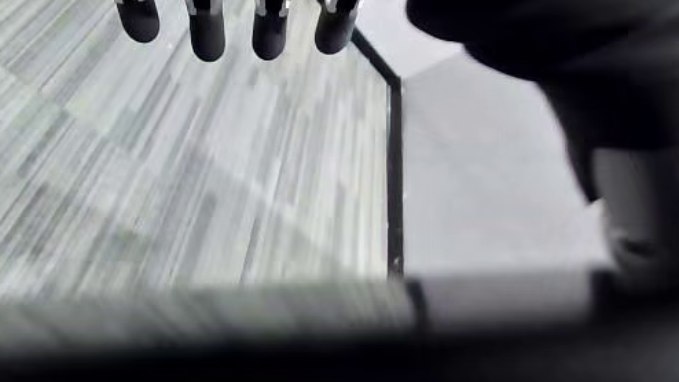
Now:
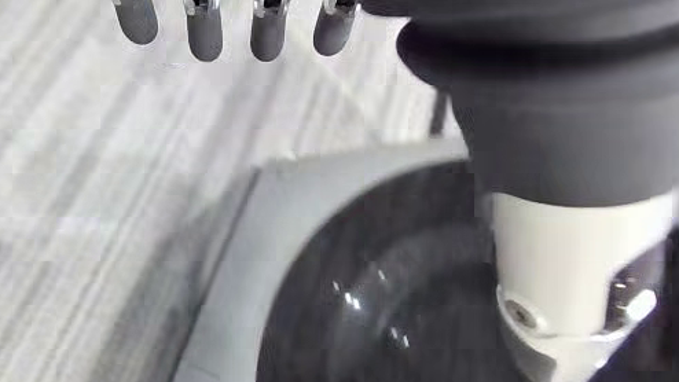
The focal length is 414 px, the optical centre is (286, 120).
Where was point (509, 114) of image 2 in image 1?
on the gripper
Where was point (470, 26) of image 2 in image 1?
on the gripper
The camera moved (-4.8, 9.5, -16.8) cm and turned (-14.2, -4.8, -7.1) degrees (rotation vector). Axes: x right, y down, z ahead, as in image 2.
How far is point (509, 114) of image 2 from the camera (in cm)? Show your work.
In image 1: it moves with the camera, so can't triangulate
Depth ≈ 6.2 cm
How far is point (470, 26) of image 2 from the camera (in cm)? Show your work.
In image 1: it moves with the camera, so can't triangulate
Depth ≈ 6.1 cm
